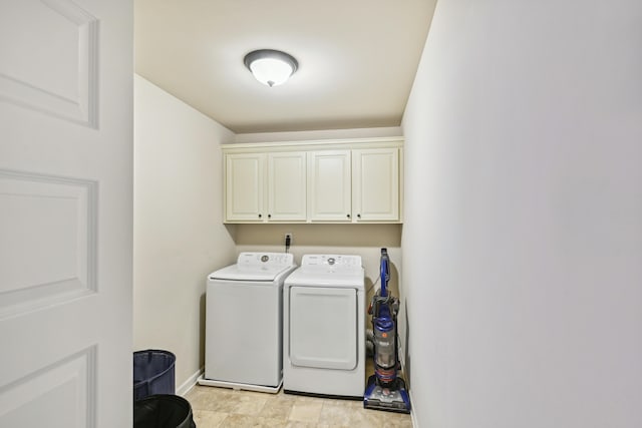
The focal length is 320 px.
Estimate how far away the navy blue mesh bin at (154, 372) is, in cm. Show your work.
Edge pixels: (151, 349), (151, 396)
Real size: about 30.8 cm
Apparent size = 396 - 349 = 47 px
Distance = focal length * real size / apparent size = 320 * 30.8 / 47 = 209.7 cm
